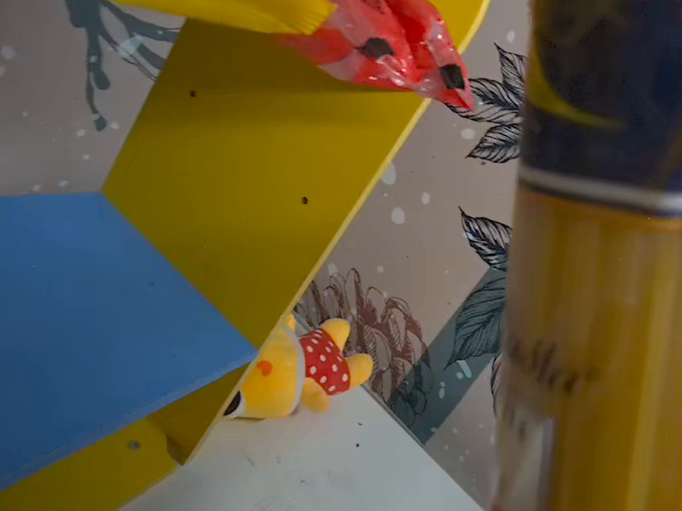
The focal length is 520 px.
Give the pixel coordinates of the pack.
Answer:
[659, 364]

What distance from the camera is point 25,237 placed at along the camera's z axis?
1.517 feet

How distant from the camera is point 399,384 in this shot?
2.710 ft

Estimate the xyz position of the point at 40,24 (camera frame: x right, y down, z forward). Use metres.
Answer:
(-0.284, -0.216, 0.628)

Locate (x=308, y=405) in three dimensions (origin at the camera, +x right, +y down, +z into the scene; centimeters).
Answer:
(-3.1, 16.2, 63.8)

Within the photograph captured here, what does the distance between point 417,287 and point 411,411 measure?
18.6cm

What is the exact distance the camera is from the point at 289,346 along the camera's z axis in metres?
0.61

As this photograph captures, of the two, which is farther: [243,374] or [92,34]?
[92,34]

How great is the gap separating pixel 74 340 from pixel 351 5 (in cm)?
31.9

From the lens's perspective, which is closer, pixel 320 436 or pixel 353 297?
pixel 320 436

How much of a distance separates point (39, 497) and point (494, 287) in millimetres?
513

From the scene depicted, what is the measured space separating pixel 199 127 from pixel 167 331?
0.16 m

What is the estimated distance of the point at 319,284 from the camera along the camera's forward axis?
877mm

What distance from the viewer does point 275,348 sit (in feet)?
1.97

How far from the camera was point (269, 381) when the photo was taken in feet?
1.93

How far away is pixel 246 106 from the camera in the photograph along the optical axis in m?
0.46

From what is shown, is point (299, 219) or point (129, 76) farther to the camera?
point (129, 76)

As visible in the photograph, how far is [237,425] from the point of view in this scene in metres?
0.62
